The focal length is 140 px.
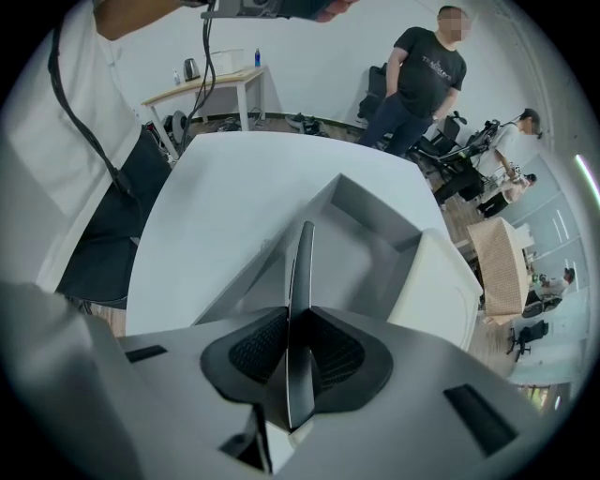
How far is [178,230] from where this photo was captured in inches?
6.59

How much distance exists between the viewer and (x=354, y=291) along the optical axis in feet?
0.547

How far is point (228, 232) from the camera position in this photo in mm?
174

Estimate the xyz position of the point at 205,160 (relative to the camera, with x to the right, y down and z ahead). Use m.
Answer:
(-0.174, -0.148, 0.218)

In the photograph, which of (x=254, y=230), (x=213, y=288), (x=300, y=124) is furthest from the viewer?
(x=300, y=124)

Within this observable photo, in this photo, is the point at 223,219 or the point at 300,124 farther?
the point at 300,124

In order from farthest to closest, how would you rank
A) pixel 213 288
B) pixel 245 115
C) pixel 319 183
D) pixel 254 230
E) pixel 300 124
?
pixel 300 124 → pixel 245 115 → pixel 319 183 → pixel 254 230 → pixel 213 288

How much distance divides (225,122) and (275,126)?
0.669 meters

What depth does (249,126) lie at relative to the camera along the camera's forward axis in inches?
60.58

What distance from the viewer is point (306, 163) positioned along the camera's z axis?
233mm

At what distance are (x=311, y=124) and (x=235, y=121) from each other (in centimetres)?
95.4

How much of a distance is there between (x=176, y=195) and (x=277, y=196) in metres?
0.171

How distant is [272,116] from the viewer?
1.729 metres

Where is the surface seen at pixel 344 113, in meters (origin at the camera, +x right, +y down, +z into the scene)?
(0.683, -1.881, 1.651)

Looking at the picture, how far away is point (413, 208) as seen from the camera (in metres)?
0.233

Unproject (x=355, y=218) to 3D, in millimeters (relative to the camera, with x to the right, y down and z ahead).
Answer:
(85, -32, 203)

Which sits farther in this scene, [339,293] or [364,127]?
[364,127]

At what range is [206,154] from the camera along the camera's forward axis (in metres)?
0.225

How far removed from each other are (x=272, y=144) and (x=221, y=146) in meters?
0.103

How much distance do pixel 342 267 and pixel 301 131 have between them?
1971mm

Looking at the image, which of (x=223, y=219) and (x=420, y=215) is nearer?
(x=223, y=219)

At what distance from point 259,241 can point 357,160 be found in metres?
0.248

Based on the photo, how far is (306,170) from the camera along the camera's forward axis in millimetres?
227
